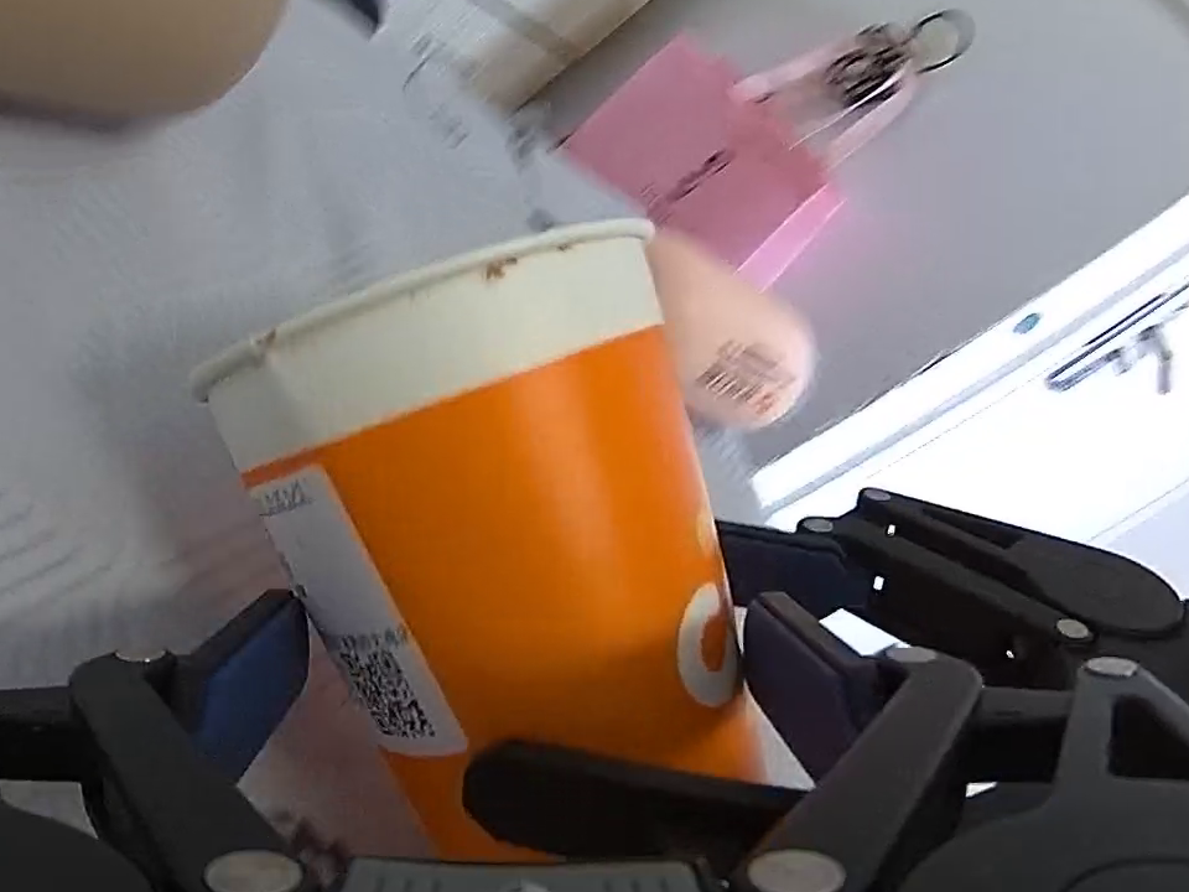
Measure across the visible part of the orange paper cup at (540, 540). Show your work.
Physical span ≈ 6.2 cm
Edge pixels: (313, 621), (702, 483)
Span in the image = √((702 − 313)² + (621 − 483)²) = 413 px
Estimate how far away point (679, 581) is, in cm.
13.1
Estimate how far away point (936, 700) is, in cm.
8.7
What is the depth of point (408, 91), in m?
0.35
